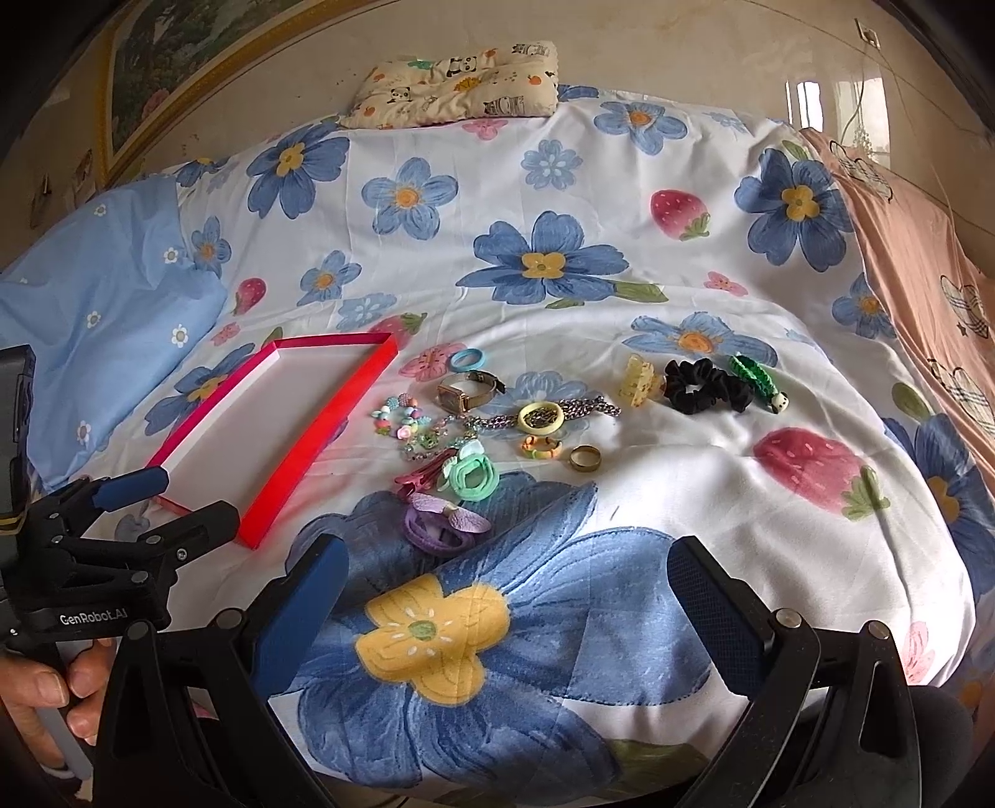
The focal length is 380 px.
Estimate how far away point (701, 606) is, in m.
0.085
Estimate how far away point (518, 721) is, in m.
0.140
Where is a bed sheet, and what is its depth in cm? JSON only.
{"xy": [540, 666], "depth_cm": 15.7}
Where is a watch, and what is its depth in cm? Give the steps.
Position in the image: (454, 399)
Opposite edges: (439, 404), (494, 375)
Size in the image = sqrt((494 - 439)^2 + (404 - 375)^2) = 62 px
Real size: about 6.3 cm
Distance from the camera = focal length * real size / size in the image = 380 * 6.3 / 62 = 38.6 cm
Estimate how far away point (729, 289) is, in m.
0.521
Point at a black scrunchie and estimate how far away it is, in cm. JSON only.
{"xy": [716, 383], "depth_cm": 29.3}
